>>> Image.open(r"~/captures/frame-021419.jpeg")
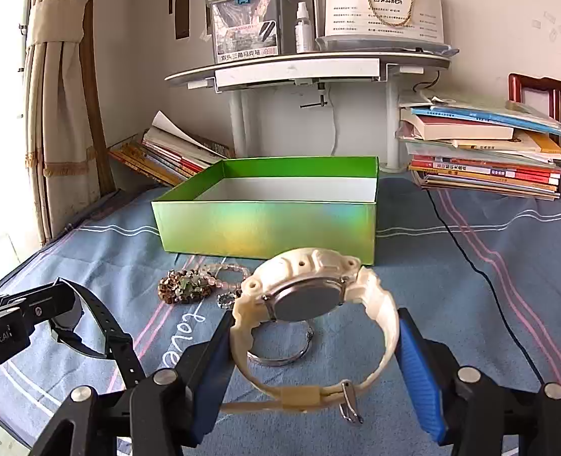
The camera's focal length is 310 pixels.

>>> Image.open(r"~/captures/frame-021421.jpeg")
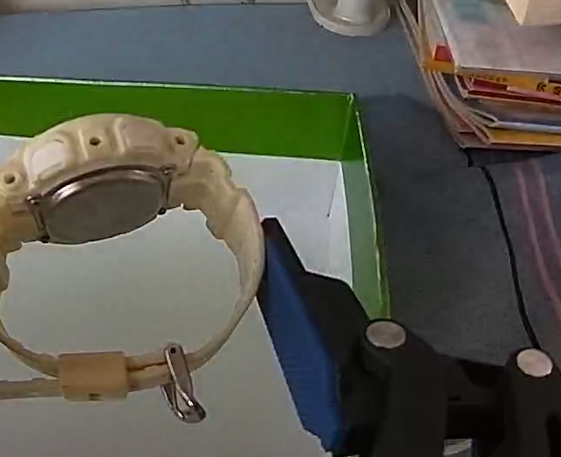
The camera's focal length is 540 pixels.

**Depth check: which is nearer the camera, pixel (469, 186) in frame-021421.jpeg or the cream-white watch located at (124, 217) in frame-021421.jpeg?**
the cream-white watch located at (124, 217) in frame-021421.jpeg

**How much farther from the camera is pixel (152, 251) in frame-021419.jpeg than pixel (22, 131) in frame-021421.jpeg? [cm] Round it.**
18cm

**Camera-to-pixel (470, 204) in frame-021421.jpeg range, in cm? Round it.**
27cm

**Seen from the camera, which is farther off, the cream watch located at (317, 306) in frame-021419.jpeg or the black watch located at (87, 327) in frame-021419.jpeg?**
the black watch

